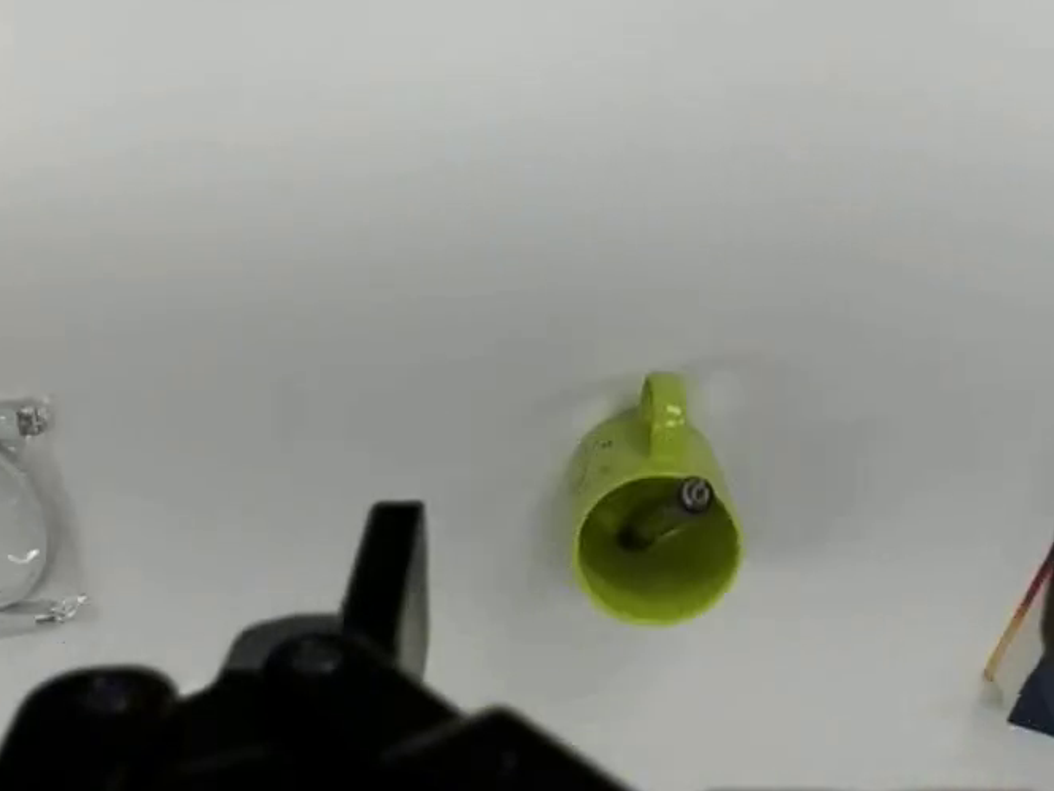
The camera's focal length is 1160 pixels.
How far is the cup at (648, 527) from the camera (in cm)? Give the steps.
True span ≈ 11.6 cm
Opposite edges: (611, 415), (681, 623)
Span in pixels = √((681 - 611)² + (623 - 415)²) = 219 px
Depth = focal length · true span / span in pixels = 1160 · 11.6 / 219 = 61.4 cm
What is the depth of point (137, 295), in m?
0.636
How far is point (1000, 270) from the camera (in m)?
0.620
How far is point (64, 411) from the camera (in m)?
0.661
